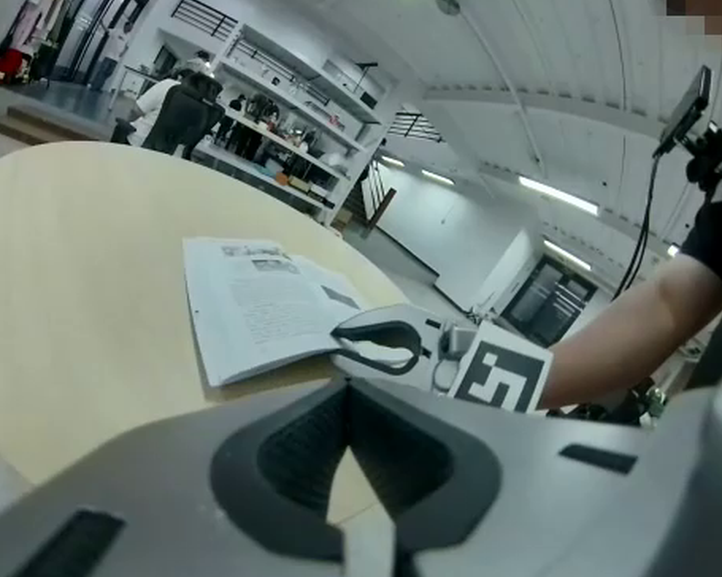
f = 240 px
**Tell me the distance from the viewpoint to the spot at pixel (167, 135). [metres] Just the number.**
1.11

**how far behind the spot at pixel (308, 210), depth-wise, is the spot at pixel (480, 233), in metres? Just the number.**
1.78

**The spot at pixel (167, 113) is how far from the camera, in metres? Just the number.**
1.00

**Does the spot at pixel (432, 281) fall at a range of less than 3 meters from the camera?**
no

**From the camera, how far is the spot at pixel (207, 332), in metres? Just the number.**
0.22

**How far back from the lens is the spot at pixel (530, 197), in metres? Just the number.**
4.02

